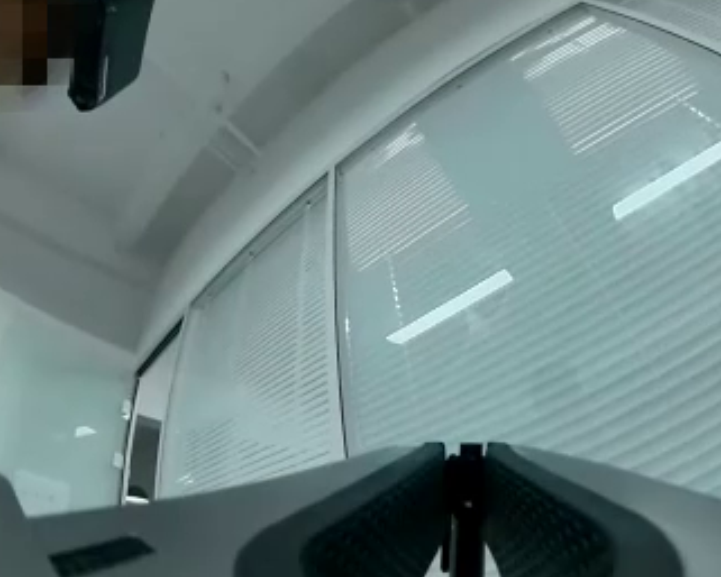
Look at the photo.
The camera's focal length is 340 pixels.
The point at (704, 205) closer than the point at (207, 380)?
yes
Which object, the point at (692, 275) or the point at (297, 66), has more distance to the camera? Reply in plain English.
It's the point at (297, 66).
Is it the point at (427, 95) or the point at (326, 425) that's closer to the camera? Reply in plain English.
The point at (326, 425), I think.
